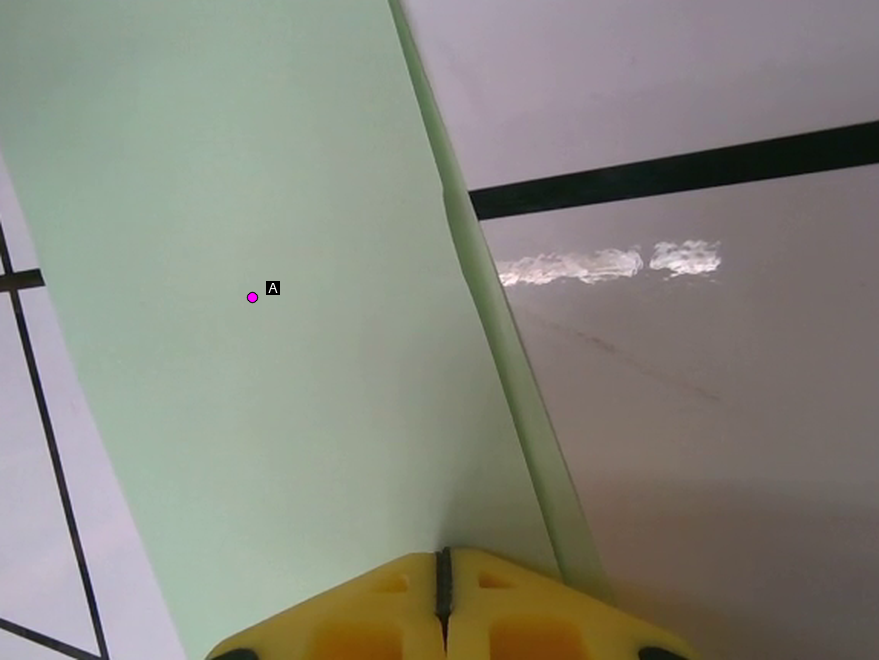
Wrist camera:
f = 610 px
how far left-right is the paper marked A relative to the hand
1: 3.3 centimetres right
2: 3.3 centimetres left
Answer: 2
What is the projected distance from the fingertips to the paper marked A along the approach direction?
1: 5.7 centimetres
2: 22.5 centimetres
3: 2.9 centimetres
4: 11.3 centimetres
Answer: 3
